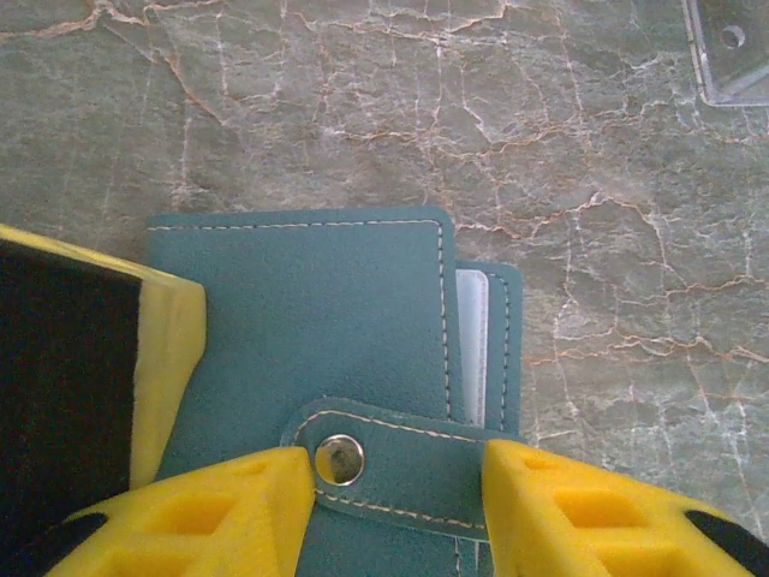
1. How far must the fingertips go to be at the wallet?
0.03 m
